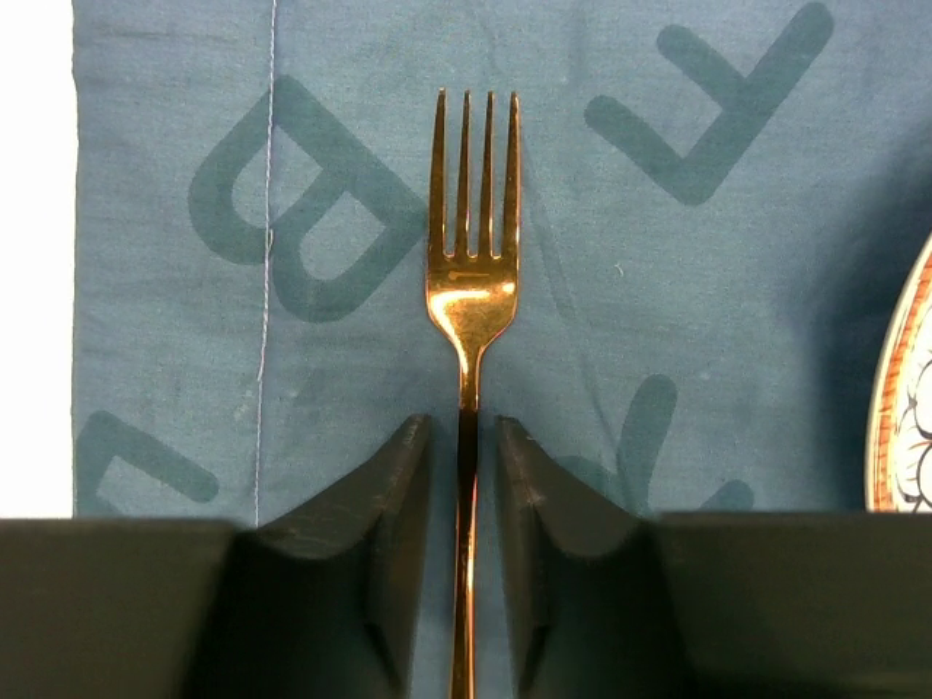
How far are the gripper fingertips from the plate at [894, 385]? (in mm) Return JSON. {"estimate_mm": 95}
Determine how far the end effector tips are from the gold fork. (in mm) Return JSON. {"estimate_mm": 37}
